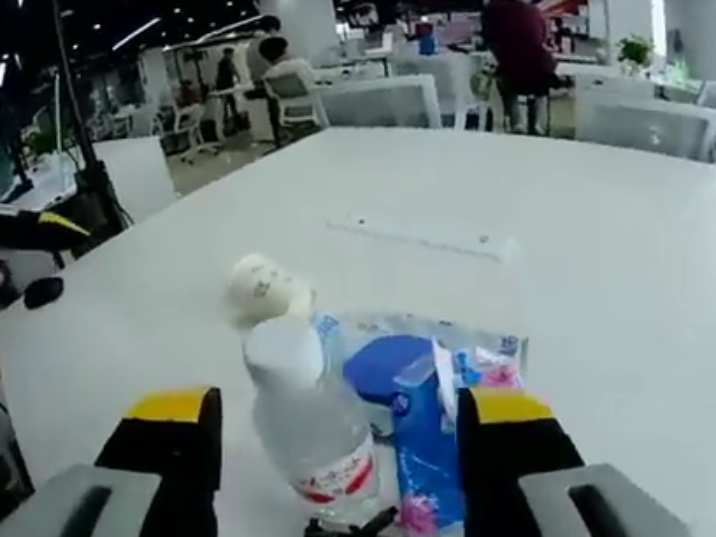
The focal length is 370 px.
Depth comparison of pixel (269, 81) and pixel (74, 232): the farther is pixel (269, 81).
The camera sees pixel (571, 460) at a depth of 7.5 centimetres.
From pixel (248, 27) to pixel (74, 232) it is 636.3 centimetres.
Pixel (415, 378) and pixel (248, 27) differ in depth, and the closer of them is pixel (415, 378).
